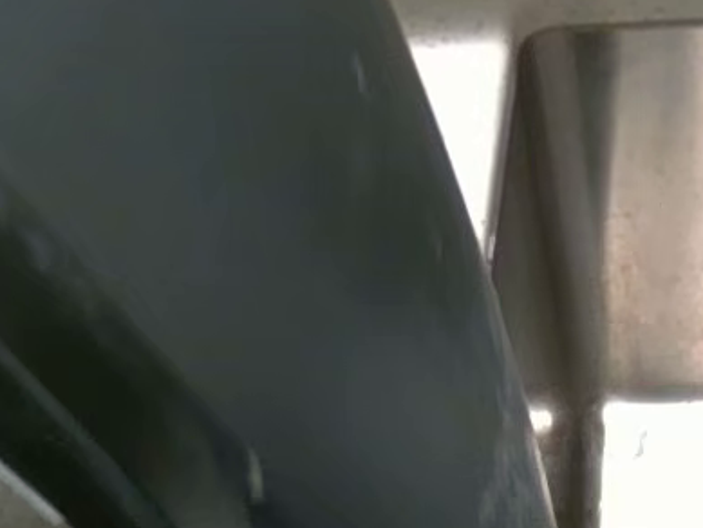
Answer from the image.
* **viewer distance to the spot at (660,216) (millimetres):** 445
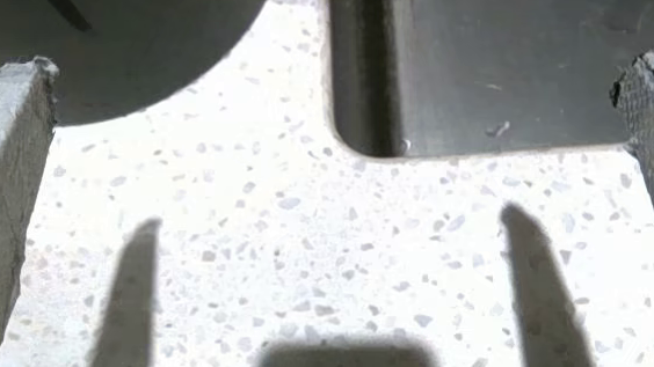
* **viewer distance to the spot at (38,110) (millimetres):** 116
